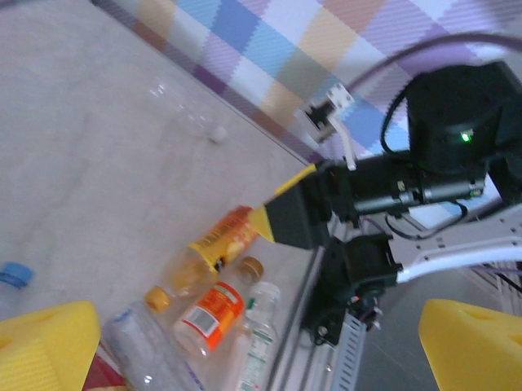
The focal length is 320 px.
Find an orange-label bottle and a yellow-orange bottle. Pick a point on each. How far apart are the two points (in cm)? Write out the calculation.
Orange-label bottle: at (214, 314), depth: about 39.3 cm
Yellow-orange bottle: at (194, 269), depth: about 42.9 cm
Gap across the image: about 5.7 cm
Depth gap = 42.9 - 39.3 = 3.6 cm
Distance = sqrt(gap across the image^2 + depth gap^2) = sqrt(5.7^2 + 3.6^2) = 6.7 cm
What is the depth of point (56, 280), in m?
0.388
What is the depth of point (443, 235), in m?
0.449
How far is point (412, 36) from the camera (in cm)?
55.6
